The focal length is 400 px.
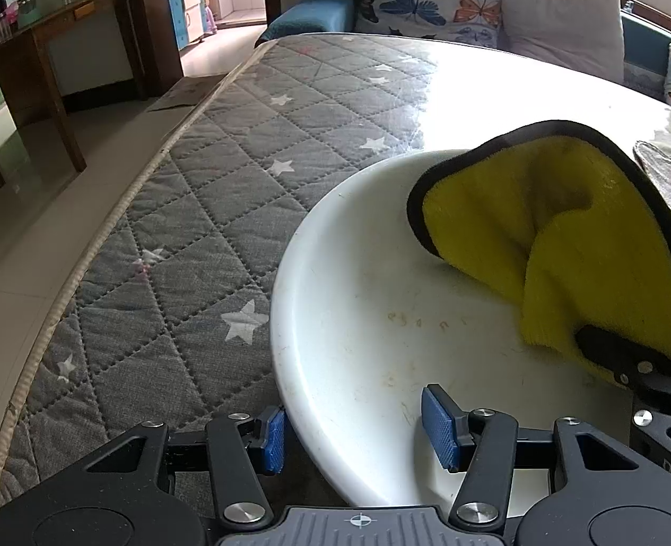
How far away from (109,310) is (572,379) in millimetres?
253

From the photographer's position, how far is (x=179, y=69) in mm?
2101

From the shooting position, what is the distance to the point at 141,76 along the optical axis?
1.89 m

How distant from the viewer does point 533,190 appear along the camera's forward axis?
0.17 m

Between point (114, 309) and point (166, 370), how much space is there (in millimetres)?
59

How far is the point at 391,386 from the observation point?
15.5cm

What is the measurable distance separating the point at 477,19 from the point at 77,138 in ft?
6.88

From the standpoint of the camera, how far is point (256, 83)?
402 mm

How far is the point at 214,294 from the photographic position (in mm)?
210

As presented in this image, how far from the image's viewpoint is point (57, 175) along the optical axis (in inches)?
62.01

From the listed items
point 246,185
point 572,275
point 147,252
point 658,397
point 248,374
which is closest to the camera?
point 658,397

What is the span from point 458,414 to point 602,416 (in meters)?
0.09

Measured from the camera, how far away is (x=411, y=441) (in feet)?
0.45

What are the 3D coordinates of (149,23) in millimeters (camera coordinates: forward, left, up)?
(1680, 1034, 1377)

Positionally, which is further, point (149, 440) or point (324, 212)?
point (324, 212)

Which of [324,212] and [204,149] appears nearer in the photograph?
[324,212]

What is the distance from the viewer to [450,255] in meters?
0.20

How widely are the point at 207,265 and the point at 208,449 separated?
0.511 feet

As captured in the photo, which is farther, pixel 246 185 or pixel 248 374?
pixel 246 185

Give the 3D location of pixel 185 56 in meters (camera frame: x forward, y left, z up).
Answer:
(2.503, 1.139, 1.634)

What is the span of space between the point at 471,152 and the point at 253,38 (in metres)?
3.11

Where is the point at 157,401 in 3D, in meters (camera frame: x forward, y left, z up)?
(0.169, 0.086, -0.060)

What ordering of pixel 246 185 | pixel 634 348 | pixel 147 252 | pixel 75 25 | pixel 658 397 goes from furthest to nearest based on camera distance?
pixel 75 25 → pixel 246 185 → pixel 147 252 → pixel 634 348 → pixel 658 397
